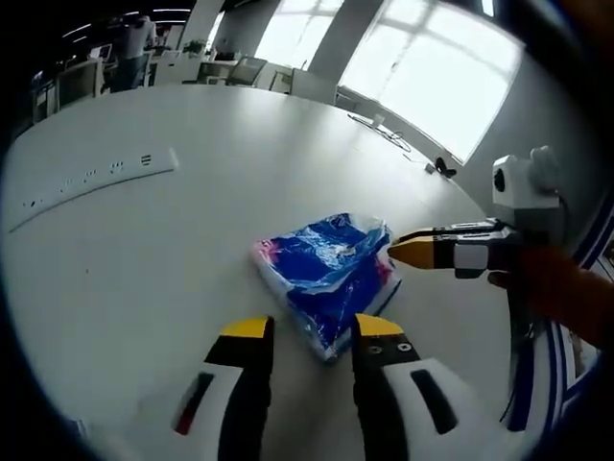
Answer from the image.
the single soft pack at <328, 274> depth estimate:
14.7 cm.
the wide white table at <145, 259> depth estimate:
11.3 cm.
larger camera distance pixel <285, 88> or pixel <453, 191>:
Pixel <285, 88>.
closest between pixel <292, 60> and pixel <460, 323>:
Pixel <460, 323>.
farthest of pixel <400, 165> and pixel <461, 162>:
Pixel <461, 162>.
